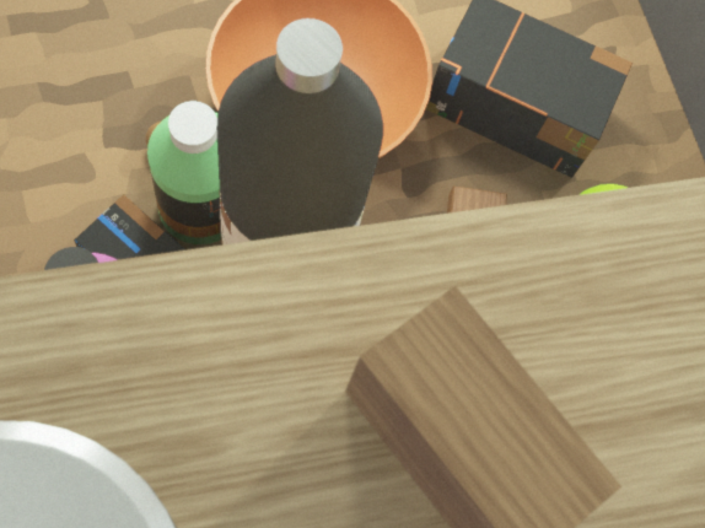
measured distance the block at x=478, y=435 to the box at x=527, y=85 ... 526 millimetres
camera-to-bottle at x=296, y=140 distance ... 512 millimetres
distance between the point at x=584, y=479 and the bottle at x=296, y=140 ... 277 millimetres
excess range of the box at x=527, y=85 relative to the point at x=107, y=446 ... 455 millimetres
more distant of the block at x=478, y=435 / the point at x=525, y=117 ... the point at x=525, y=117
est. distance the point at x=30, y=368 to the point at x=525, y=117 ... 527 millimetres
